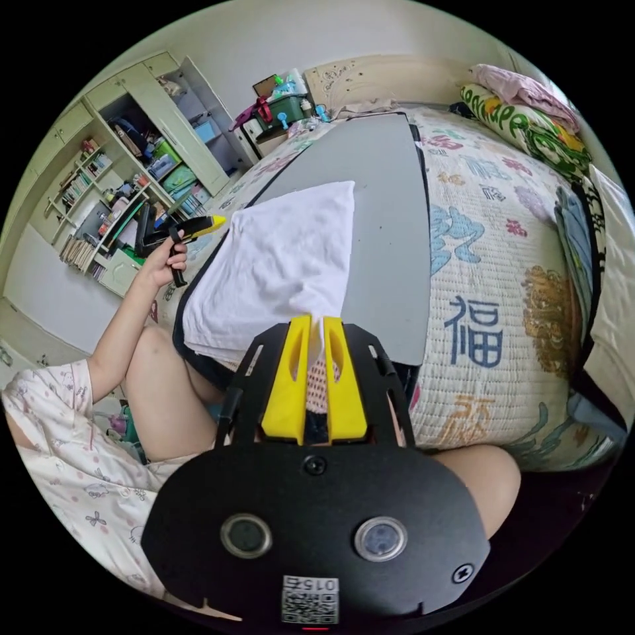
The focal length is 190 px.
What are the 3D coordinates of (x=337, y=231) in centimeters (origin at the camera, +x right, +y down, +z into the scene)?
(3.9, -19.2, 36.4)

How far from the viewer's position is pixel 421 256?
28.7cm

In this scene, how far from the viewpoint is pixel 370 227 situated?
353mm

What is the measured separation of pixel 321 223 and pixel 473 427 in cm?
47.9

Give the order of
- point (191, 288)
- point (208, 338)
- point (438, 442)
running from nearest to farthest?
point (438, 442), point (208, 338), point (191, 288)

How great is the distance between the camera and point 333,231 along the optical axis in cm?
36.9

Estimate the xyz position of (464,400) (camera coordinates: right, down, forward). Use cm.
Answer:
(20.5, 10.7, 20.3)

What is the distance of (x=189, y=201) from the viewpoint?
2.269 m

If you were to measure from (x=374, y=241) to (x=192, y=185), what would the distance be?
352.3 centimetres

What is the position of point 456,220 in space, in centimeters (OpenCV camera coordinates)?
(30.8, -23.1, 31.4)

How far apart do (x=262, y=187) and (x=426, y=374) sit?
948 millimetres

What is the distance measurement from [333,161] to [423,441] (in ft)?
2.961

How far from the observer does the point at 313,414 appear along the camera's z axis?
0.893ft

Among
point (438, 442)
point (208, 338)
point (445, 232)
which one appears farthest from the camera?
point (208, 338)

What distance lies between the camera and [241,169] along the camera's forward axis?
2741mm

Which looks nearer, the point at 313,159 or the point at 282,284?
the point at 282,284

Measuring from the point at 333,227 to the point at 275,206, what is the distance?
0.235m

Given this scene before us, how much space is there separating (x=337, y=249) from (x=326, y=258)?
0.098ft

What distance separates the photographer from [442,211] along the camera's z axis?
333 millimetres

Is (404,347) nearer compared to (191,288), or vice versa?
(404,347)

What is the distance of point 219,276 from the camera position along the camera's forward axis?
0.464m

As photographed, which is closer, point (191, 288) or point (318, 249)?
point (318, 249)

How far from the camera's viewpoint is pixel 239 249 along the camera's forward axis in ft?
1.531
